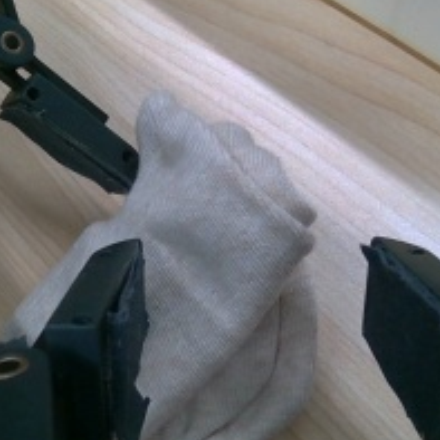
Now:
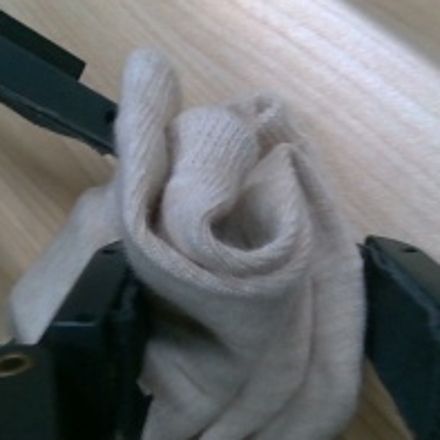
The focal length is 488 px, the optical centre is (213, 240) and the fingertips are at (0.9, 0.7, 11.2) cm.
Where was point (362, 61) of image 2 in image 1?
[303, 142]
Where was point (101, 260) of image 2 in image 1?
[101, 263]
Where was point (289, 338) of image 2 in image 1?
[261, 341]
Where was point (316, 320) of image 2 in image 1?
[281, 326]
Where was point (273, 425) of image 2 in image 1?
[245, 413]
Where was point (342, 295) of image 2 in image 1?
[302, 305]
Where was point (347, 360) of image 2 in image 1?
[306, 354]
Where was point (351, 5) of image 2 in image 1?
[294, 104]
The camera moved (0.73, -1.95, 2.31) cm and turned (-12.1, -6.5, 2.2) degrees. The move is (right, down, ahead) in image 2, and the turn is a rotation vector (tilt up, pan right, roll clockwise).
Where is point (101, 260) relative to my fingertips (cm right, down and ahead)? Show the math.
In image 1: (101, 263)
Lens distortion: small
With the camera's turn undone = (101, 263) rotated by (12.1, 6.5, -2.2) degrees = (156, 163)
Disparity in y = 163 - 260 = -97 px
Pixels from centre = 163 - 240 = -77 px
Depth = (focal length * move down - pixels from centre * move ahead) / disparity = (488 * (-1.95) - (-77) * 2.31) / (-97) = (-951.6 - (-177.87)) / (-97) = -773.73 / (-97) = 8.0 cm
Right of the camera = (x - centre x) * depth / focal length = (101 - 213) * 8.0 / 488 = -1.8 cm
Down from the camera = (y - centre y) * depth / focal length = (260 - 240) * 8.0 / 488 = 0.3 cm
Offset = (right, down, depth) - fingertips = (-1.8, 0.3, 8.0) - (0.9, 0.7, 11.2) = (-2.7, -0.4, -3.2) cm
Between the fingers? maybe
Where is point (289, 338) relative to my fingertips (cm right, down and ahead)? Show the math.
In image 1: (261, 341)
Lens distortion: small
With the camera's turn undone = (261, 341) rotated by (12.1, 6.5, -2.2) degrees = (318, 234)
Disparity in y = 234 - 338 = -104 px
Pixels from centre = 234 - 240 = -6 px
Depth = (focal length * move down - pixels from centre * move ahead) / disparity = (488 * (-1.95) - (-6) * 2.31) / (-104) = (-951.6 - (-13.86)) / (-104) = -937.74 / (-104) = 9.0 cm
Right of the camera = (x - centre x) * depth / focal length = (289 - 213) * 9.0 / 488 = 1.4 cm
Down from the camera = (y - centre y) * depth / focal length = (338 - 240) * 9.0 / 488 = 1.8 cm
Offset = (right, down, depth) - fingertips = (1.4, 1.8, 9.0) - (0.9, 0.7, 11.2) = (0.5, 1.1, -2.2) cm
Between the fingers? yes
